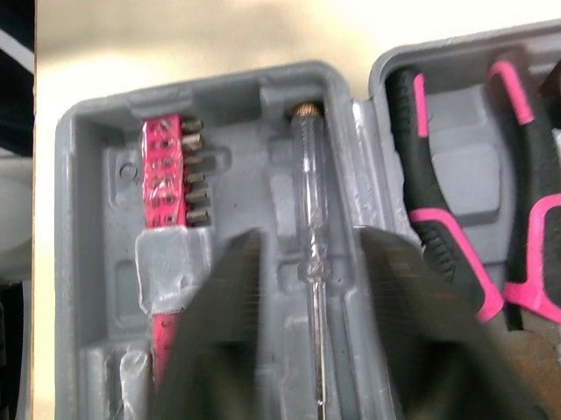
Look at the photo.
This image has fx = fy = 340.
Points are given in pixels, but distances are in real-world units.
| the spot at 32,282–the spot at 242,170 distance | 10.3 centimetres |
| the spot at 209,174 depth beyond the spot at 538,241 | 2.8 centimetres |
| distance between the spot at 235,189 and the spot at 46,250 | 8.8 centimetres |
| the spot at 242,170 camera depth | 14.3 centimetres |
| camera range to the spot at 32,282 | 14.8 centimetres |
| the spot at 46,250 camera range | 14.9 centimetres |
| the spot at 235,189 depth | 14.1 centimetres |
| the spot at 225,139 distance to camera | 14.6 centimetres |
